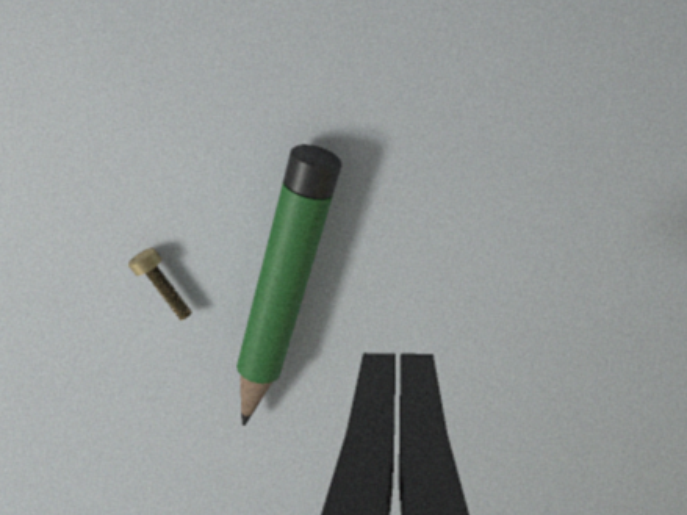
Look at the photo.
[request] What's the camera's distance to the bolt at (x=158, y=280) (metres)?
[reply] About 0.259 metres.
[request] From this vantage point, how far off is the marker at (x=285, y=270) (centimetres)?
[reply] 23.9 centimetres from the camera.
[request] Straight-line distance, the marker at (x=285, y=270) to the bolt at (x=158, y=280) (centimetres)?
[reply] It comes to 5.3 centimetres.
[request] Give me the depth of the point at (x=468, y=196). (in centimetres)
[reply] Close to 23.7 centimetres.
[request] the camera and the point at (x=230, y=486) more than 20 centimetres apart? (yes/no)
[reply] Yes.
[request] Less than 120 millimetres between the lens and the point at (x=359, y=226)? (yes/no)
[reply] No.
